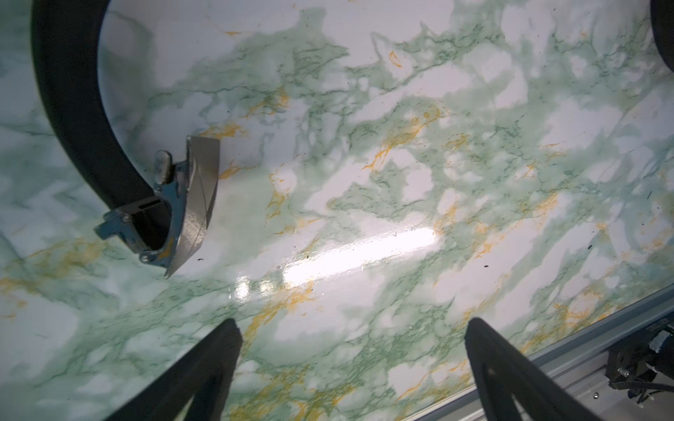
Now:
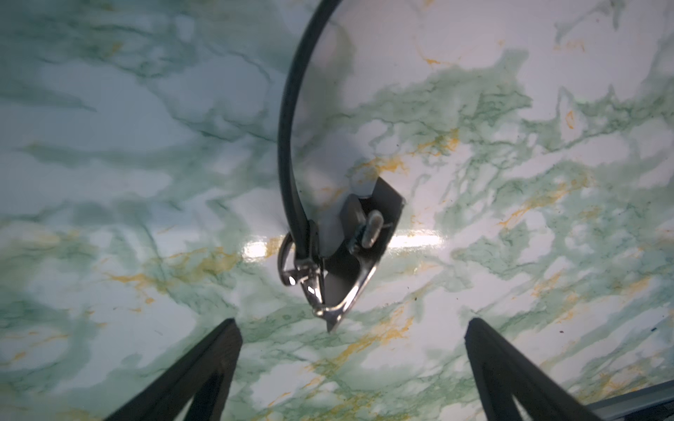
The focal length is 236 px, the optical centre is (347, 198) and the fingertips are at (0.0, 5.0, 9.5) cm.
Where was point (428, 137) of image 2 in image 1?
[256, 99]
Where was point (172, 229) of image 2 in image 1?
[25, 228]
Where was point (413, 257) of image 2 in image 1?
[287, 215]
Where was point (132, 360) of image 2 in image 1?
[21, 370]
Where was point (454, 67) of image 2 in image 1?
[257, 34]
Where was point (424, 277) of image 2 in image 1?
[308, 233]
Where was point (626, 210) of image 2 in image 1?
[496, 132]
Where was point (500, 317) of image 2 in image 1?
[411, 262]
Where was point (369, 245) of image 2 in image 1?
[162, 181]
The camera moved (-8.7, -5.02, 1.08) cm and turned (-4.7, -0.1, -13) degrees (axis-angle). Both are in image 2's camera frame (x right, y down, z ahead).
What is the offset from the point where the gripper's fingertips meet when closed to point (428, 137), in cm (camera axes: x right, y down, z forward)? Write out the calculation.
Same point in image 1: (256, 99)
Lens distortion: small
With the camera's turn undone = (256, 99) rotated by (4.7, 0.1, 13) degrees = (280, 57)
Shift in x = 280 − 428 = -148 px
Pixels from centre = 280 − 347 = -67 px
Depth = (focal length × move right − pixels from centre × move ahead) ÷ shift = (236 × (-8.7) − (-67) × 1.08) ÷ (-148) = (-2053.2 − (-72.36)) ÷ (-148) = -1980.84 ÷ (-148) = 13.4 cm
Right of the camera ≈ 4.5 cm
Down from the camera ≈ -3.2 cm
Offset = (right, down, depth) − fingertips = (4.5, -3.2, 13.4) − (0.0, 5.0, 9.5) = (4.5, -8.2, 3.9) cm
Between the fingers? no
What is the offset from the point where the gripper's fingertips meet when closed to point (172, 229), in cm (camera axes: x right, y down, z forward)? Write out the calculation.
Same point in image 1: (25, 228)
Lens distortion: small
With the camera's turn undone = (25, 228) rotated by (4.7, 0.1, 13) degrees = (28, 135)
Shift in x = 28 − 172 = -144 px
Pixels from centre = 28 − 347 = -319 px
Depth = (focal length × move right − pixels from centre × move ahead) ÷ shift = (236 × (-8.7) − (-319) × 1.08) ÷ (-144) = (-2053.2 − (-344.52)) ÷ (-144) = -1708.68 ÷ (-144) = 11.9 cm
Right of the camera = (x − centre x) × depth ÷ focal length = (172 − 347) × 11.9 ÷ 236 = -8.8 cm
Down from the camera = (y − centre y) × depth ÷ focal length = (229 − 198) × 11.9 ÷ 236 = 1.6 cm
Offset = (right, down, depth) − fingertips = (-8.8, 1.6, 11.9) − (0.0, 5.0, 9.5) = (-8.8, -3.4, 2.4) cm
Between the fingers? no
